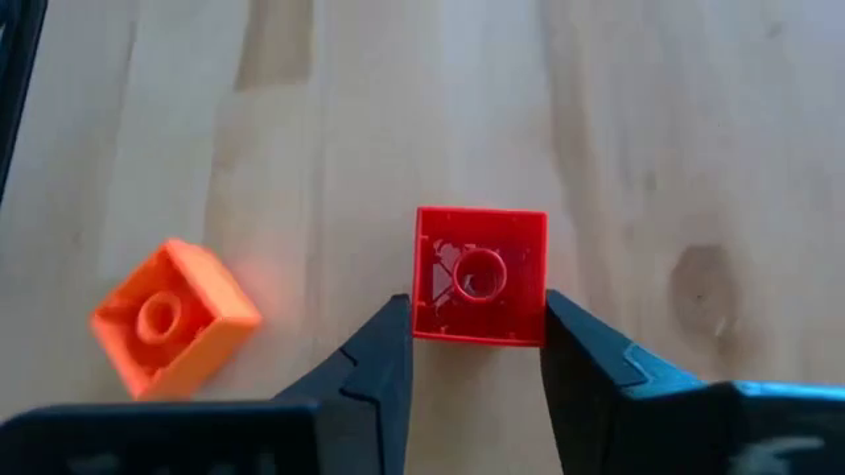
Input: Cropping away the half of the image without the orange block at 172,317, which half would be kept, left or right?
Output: left
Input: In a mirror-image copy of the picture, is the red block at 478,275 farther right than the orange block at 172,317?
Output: no
